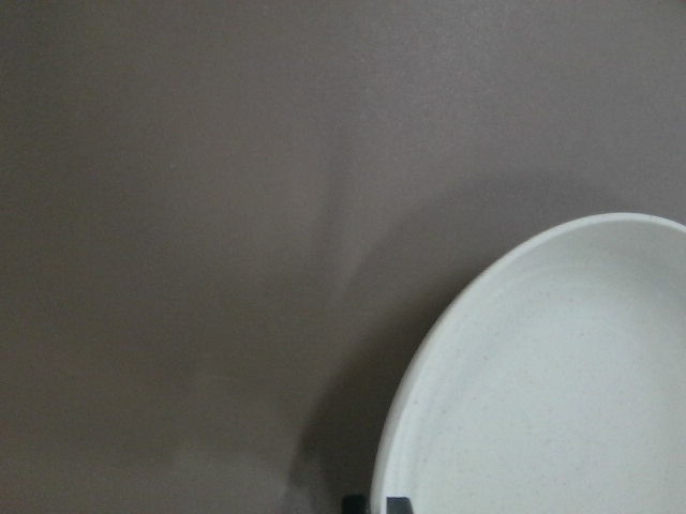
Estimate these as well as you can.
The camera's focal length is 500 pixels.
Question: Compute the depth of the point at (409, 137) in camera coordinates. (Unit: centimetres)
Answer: Around 18.5 centimetres.

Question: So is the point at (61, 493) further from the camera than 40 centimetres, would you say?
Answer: No.

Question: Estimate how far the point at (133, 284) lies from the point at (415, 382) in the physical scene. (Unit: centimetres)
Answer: 9.6 centimetres or so.

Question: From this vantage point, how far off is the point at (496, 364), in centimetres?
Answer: Approximately 18.7 centimetres.

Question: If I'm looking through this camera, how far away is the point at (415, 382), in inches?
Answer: 6.6 inches or so.

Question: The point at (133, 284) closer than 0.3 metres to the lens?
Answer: Yes.

